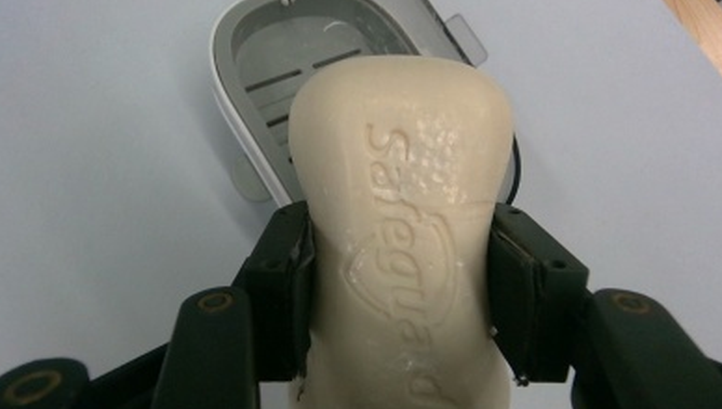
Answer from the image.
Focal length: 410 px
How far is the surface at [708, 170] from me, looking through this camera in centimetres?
I'd estimate 23.3 centimeters.

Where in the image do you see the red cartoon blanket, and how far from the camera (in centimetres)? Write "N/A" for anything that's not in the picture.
N/A

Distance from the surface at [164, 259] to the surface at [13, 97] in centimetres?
They're about 10.3 centimeters apart.

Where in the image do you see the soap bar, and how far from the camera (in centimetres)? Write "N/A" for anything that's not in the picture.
[401, 257], 8.0 centimeters

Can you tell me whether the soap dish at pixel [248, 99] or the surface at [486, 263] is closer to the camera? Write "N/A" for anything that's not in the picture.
The surface at [486, 263], by the look of it.

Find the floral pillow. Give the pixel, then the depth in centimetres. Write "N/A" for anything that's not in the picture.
N/A

